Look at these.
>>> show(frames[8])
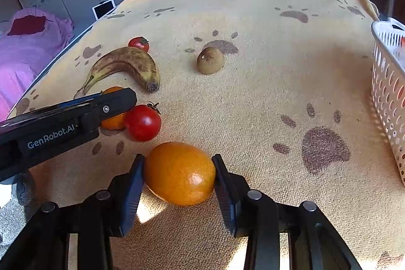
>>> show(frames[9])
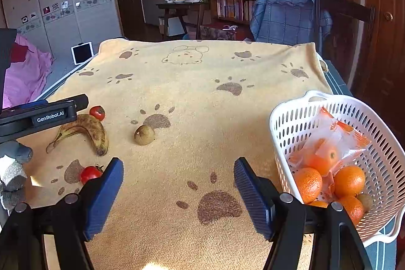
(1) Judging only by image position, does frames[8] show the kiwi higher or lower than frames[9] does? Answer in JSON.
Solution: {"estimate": "higher"}
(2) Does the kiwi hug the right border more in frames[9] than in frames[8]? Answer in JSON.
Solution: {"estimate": "no"}
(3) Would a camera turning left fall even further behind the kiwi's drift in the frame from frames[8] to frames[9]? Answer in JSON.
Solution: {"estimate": "no"}
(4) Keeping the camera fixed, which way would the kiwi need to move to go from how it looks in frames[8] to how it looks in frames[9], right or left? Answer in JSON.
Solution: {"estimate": "left"}
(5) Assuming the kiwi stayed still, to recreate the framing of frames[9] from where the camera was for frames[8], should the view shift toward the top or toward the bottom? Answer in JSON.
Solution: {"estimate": "toward the top"}
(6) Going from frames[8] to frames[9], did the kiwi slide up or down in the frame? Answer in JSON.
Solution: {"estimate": "down"}
